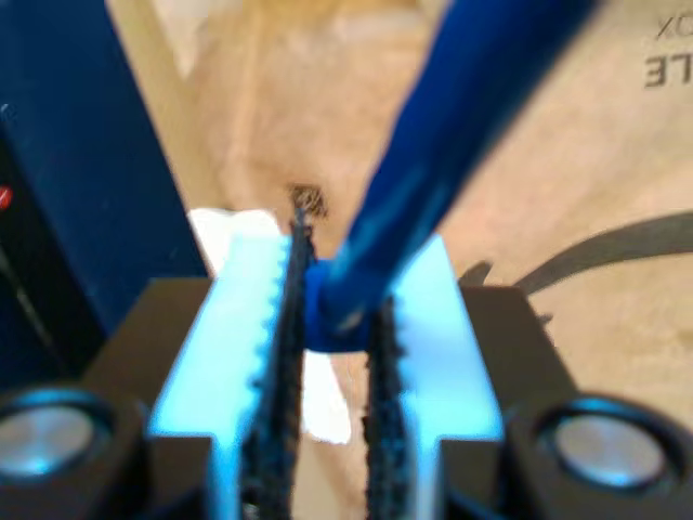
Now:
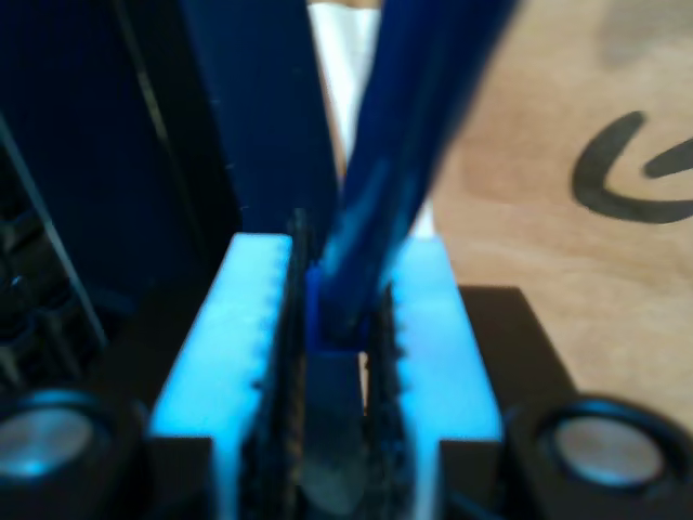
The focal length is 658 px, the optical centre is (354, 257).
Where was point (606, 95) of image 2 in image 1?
[456, 252]
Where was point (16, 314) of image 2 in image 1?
out of view
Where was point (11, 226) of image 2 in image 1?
out of view
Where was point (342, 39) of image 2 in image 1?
[225, 240]
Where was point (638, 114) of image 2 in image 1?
[483, 261]
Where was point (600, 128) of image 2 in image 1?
[457, 275]
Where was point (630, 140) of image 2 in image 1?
[482, 280]
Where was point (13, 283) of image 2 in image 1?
out of view
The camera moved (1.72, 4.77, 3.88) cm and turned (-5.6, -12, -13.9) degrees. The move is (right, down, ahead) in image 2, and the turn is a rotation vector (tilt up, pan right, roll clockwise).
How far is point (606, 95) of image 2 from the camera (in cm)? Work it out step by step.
In image 1: (456, 252)
Lens distortion: small
Without the rotation = (456, 252) rotated by (5.6, 12, 13.9) degrees = (610, 229)
Parallax in y = 229 − 95 = 134 px
Pixels from centre = 229 − 257 = -28 px
Depth = (focal length × move down − pixels from centre × move ahead) / parallax = (658 × 4.77 − (-28) × 3.88) / 134 = (3138.66 − (-108.64)) / 134 = 3247.3 / 134 = 24.2 cm
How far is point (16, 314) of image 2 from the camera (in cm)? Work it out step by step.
In image 1: out of view, so can't triangulate
Depth by eye ≈ 36.3 cm
